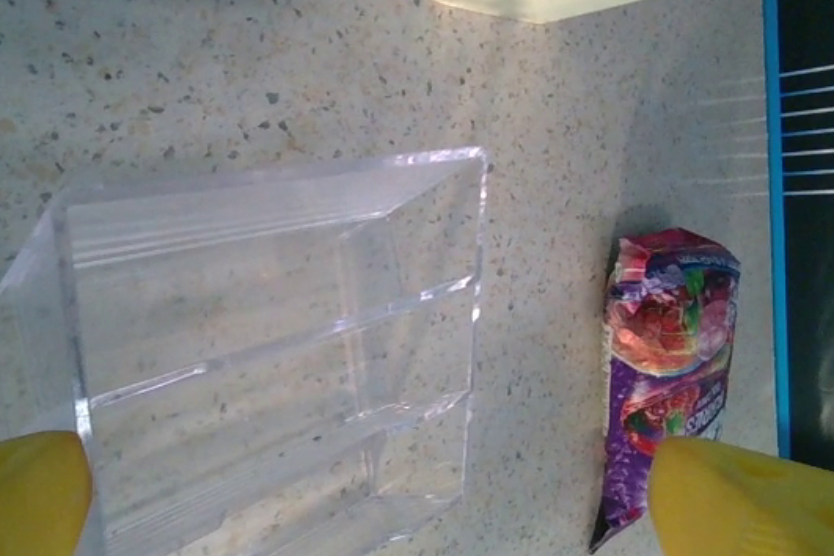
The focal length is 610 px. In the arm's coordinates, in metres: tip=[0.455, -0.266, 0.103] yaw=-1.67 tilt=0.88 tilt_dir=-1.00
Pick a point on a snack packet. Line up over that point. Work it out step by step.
Snack packet: pixel (674, 281)
Going straight down, the gripper lands at: (132, 381)
Offset right in the picture ≈ 0.257 m
Offset up in the picture ≈ 0.022 m
Picture right, in the arm's axes = (cos(yaw), sin(yaw)) = (cos(-1.67), sin(-1.67)) = (-0.099, -0.995)
Picture up, in the arm's axes = (-sin(yaw), cos(yaw)) = (0.995, -0.099)
Move = offset right × picture right + offset up × picture up = 0.257 × (-0.099, -0.995) + 0.022 × (0.995, -0.099) = (-0.004, -0.258) m
Target = tip + move = (0.455, -0.266) + (-0.004, -0.258) = (0.451, -0.524) m
Length of the move = √((-0.004)² + (-0.258)²) = 0.258 m
Lined up before the move (within 0.02 m)? 0.258 ≥ 0.02, so no
